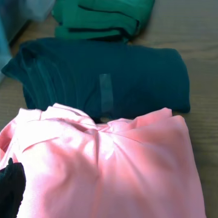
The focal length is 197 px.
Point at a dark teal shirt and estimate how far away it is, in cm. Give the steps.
Location: (106, 79)
Endpoints: (2, 71), (188, 87)
Span in pixels = √((188 − 2)² + (87 − 71)²) = 187 px
Actual span ≈ 22.6 cm
Depth = focal length × actual span / span in pixels = 197 × 22.6 / 187 = 23.8 cm
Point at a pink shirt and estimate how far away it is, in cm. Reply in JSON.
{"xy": [106, 158], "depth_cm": 16.5}
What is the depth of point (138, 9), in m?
0.30
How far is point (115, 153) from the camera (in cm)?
16.6
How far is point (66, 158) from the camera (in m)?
0.16
